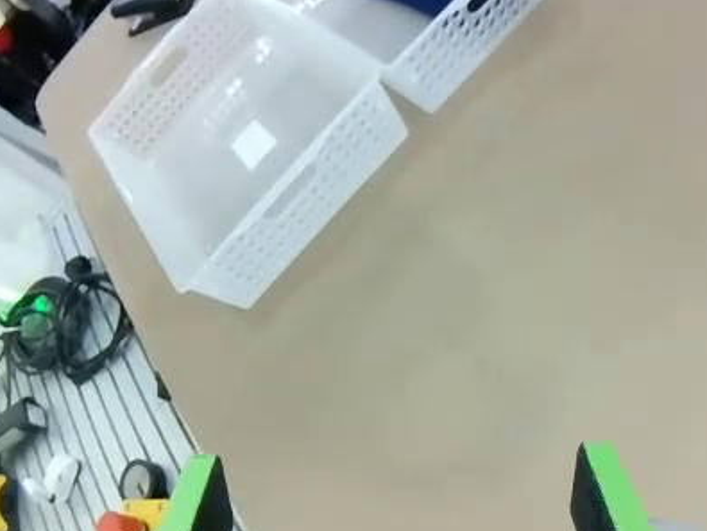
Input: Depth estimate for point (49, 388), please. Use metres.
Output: Approx. 0.858 m
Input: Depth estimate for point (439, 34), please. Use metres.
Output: Approx. 0.445 m
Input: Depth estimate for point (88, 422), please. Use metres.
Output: Approx. 0.784 m
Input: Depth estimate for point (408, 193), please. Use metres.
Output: Approx. 0.482 m
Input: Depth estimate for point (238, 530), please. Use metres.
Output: Approx. 0.597 m
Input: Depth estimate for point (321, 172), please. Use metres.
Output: Approx. 0.470 m
